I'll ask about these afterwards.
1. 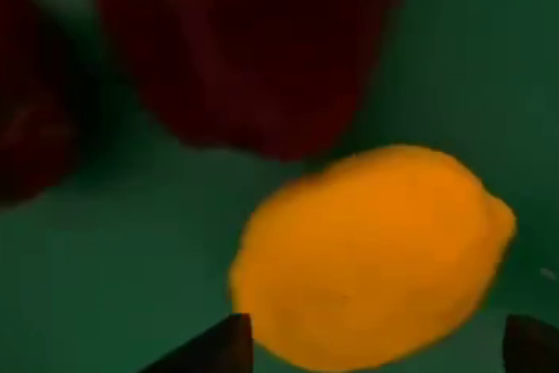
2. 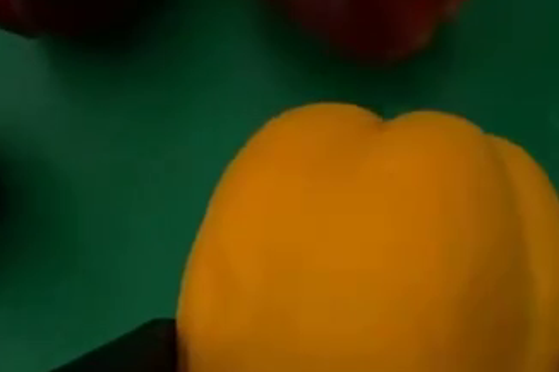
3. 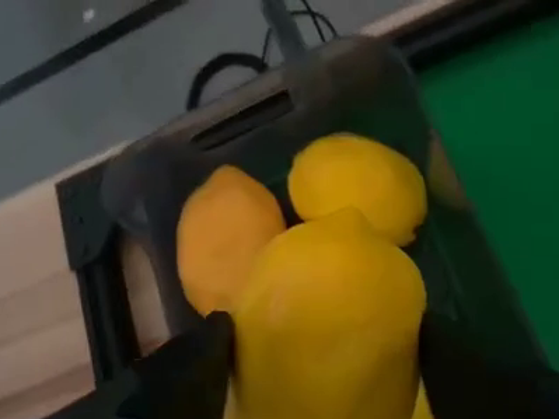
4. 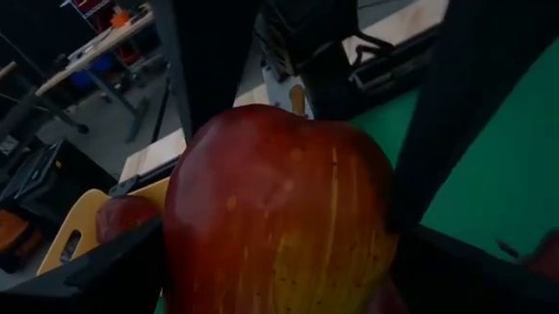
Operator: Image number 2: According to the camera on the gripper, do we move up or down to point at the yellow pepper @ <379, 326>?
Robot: Up.
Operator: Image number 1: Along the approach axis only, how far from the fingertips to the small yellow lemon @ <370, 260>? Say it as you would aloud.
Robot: One centimetre.
